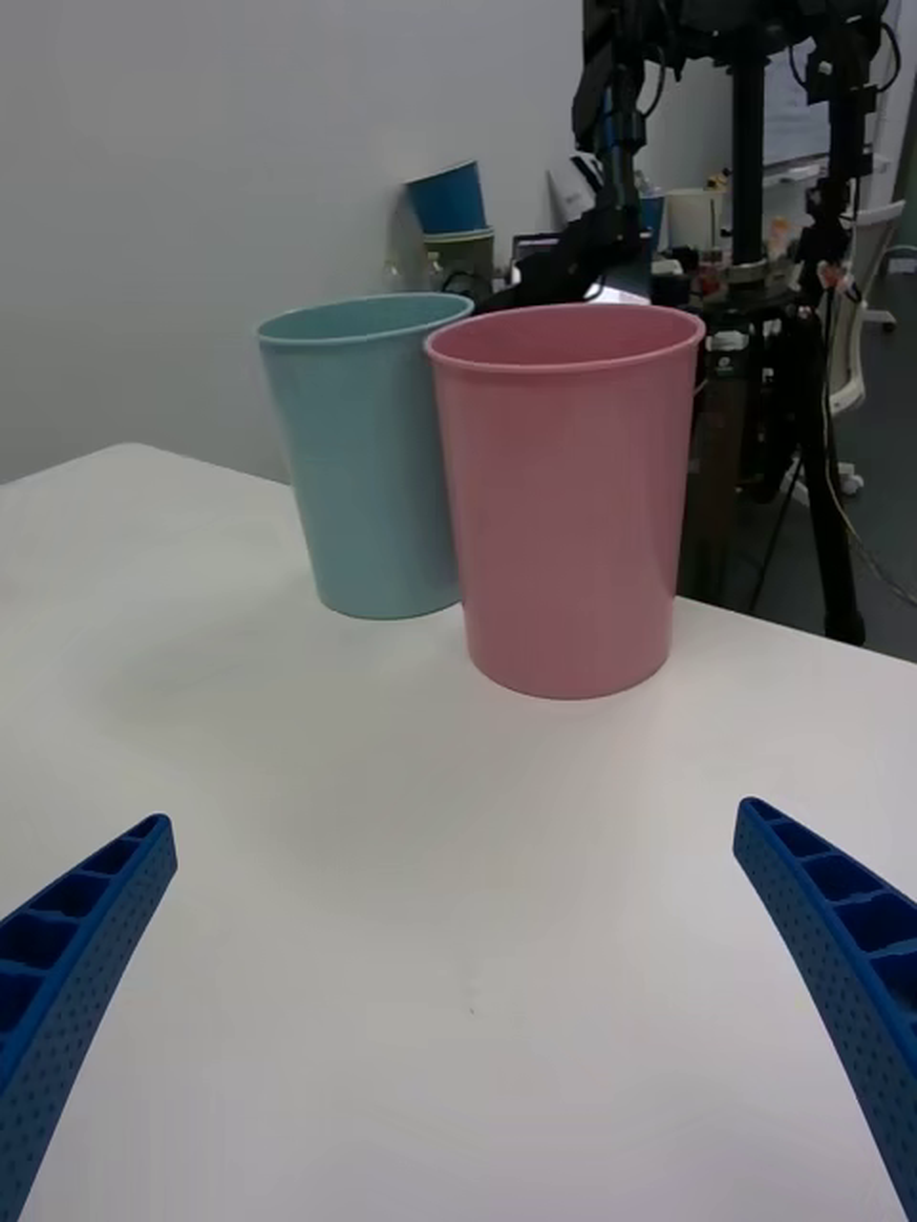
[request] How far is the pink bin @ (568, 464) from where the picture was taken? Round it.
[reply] 41 cm
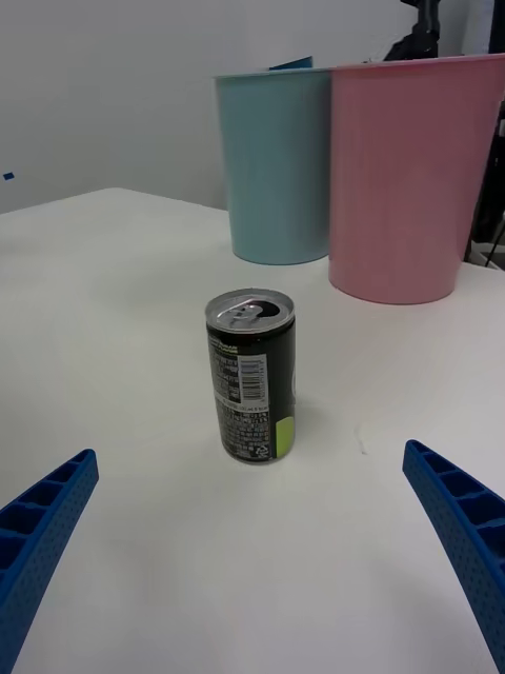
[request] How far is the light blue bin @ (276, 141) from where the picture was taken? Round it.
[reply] 47 cm
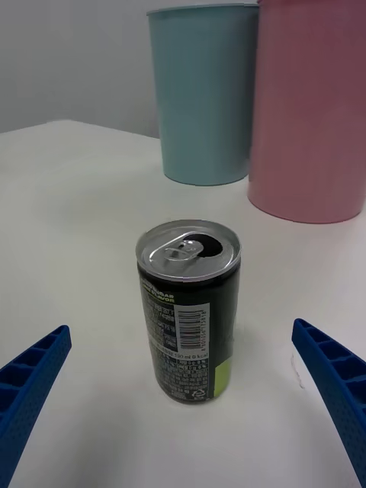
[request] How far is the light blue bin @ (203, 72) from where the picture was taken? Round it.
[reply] 37 cm
